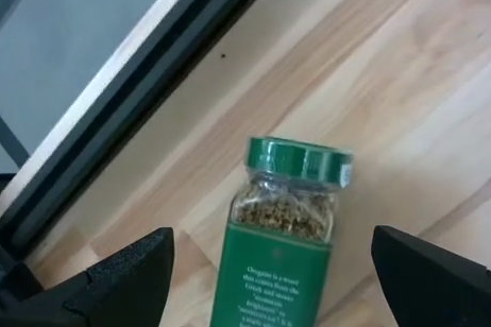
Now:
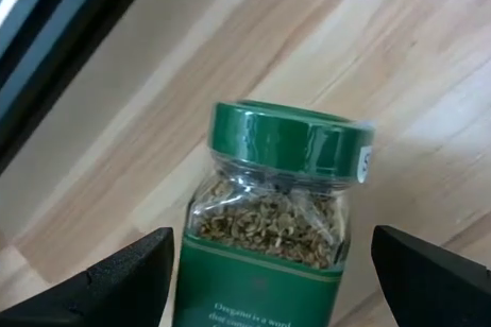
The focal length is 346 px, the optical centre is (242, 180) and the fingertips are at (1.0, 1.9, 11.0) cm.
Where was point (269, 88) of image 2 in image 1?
[284, 129]
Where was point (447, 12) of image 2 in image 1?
[403, 80]
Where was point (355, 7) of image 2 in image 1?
[341, 78]
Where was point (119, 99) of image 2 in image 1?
[179, 136]
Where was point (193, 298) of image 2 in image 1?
[233, 265]
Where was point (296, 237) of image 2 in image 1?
[301, 224]
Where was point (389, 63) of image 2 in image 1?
[366, 113]
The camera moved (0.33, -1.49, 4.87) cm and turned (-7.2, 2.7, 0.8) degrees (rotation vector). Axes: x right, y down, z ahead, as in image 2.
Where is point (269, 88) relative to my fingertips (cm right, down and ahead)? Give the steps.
Same point in image 1: (284, 129)
Lens distortion: small
Corrected for the turn = (284, 129) rotated by (7.2, -2.7, -0.8) degrees = (267, 83)
Disparity in y = 83 - 88 = -5 px, too small to triangulate
Depth ≈ 11.7 cm
Right of the camera = (x - centre x) × depth / focal length = (269 - 242) × 11.7 / 346 = 0.9 cm
Down from the camera = (y - centre y) × depth / focal length = (88 - 180) × 11.7 / 346 = -3.1 cm
Offset = (right, down, depth) - fingertips = (0.9, -3.1, 11.7) - (1.0, 1.9, 11.0) = (-0.1, -5.0, 0.7) cm
Between the fingers? no
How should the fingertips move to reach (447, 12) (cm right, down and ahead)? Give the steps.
Same point in image 1: (403, 80)
Lens distortion: small
Corrected for the turn = (403, 80) rotated by (7.2, -2.7, -0.8) degrees = (389, 31)
Disparity in x = 389 - 447 = -58 px
Pixels from centre = 389 - 242 = 147 px
Depth = (focal length × move right - pixels from centre × move ahead) / disparity = (346 × 0.33 - 147 × 4.87) / (-58) = (114.18 - 715.89) / (-58) = -601.71 / (-58) = 10.4 cm
Right of the camera = (x - centre x) × depth / focal length = (447 - 242) × 10.4 / 346 = 6.2 cm
Down from the camera = (y - centre y) × depth / focal length = (12 - 180) × 10.4 / 346 = -5.0 cm
Offset = (right, down, depth) - fingertips = (6.2, -5.0, 10.4) - (1.0, 1.9, 11.0) = (5.2, -6.9, -0.6) cm
Between the fingers? no
